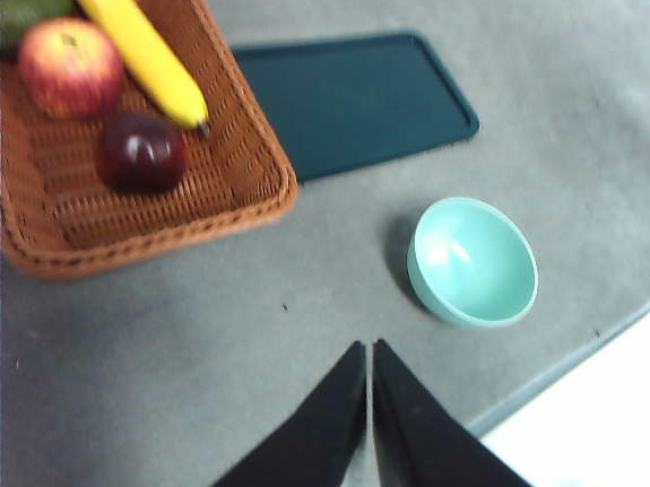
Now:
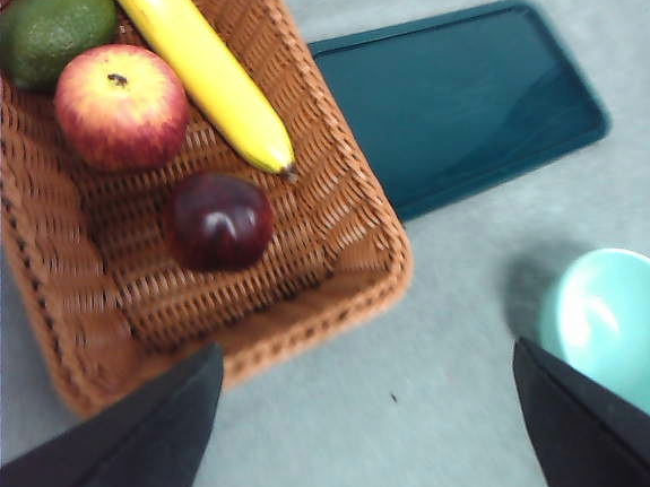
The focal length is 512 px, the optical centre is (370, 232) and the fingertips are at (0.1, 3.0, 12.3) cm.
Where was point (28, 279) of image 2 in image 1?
out of view
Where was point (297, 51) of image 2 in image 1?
[214, 36]
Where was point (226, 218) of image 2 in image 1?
[146, 141]
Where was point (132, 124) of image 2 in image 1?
[77, 71]
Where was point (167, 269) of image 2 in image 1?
[98, 193]
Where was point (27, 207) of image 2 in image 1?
out of view
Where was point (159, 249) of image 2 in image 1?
[93, 178]
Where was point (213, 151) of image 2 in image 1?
[143, 112]
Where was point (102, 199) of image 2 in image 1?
[48, 139]
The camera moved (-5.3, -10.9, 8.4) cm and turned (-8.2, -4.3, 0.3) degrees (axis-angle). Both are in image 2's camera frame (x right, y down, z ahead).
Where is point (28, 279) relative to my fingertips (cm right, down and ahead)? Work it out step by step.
In image 1: out of view, so can't triangulate
Depth by eye ≈ 24.8 cm
Right of the camera ≈ -16.4 cm
Down from the camera ≈ 2.3 cm
Offset = (right, down, depth) − fingertips = (-16.4, 2.3, 24.8) − (0.1, 3.0, 12.3) = (-16.5, -0.7, 12.5) cm
Is that point where the fingertips would close? no
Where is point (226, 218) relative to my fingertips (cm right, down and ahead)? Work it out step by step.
In image 1: (146, 141)
Lens distortion: small
With the camera's turn undone = (146, 141) rotated by (8.2, 4.3, -0.3) degrees = (183, 68)
Parallax in y = 68 − 218 = -150 px
Pixels from centre = 68 − 232 = -164 px
Depth = (focal length × move down − pixels from centre × move ahead) ÷ parallax = (512 × (-10.9) − (-164) × 8.4) ÷ (-150) = (-5580.8 − (-1377.6)) ÷ (-150) = -4203.2 ÷ (-150) = 28.0 cm
Right of the camera = (x − centre x) × depth ÷ focal length = (226 − 370) × 28.0 ÷ 512 = -7.9 cm
Down from the camera = (y − centre y) × depth ÷ focal length = (218 − 232) × 28.0 ÷ 512 = -0.8 cm
Offset = (right, down, depth) − fingertips = (-7.9, -0.8, 28.0) − (0.1, 3.0, 12.3) = (-8.0, -3.8, 15.7) cm
Is that point where the fingertips would close? no
